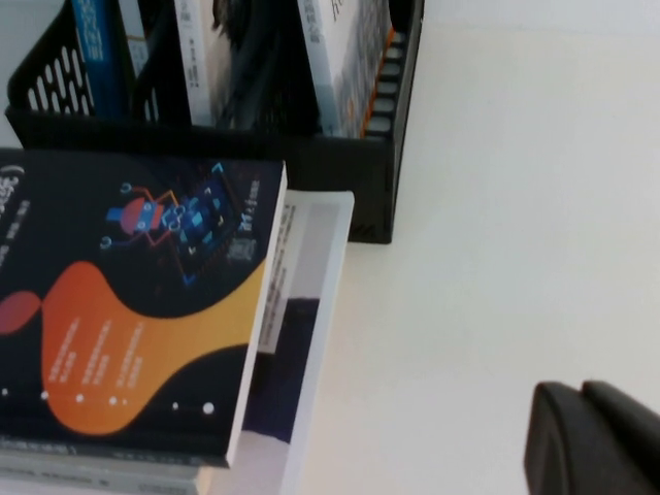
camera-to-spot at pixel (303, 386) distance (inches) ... 12.4
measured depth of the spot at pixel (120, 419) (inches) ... 10.6
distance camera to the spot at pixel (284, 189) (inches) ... 14.2
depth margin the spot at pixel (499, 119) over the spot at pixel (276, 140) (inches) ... 5.2
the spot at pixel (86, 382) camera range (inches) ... 11.1
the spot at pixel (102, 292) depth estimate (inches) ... 12.2
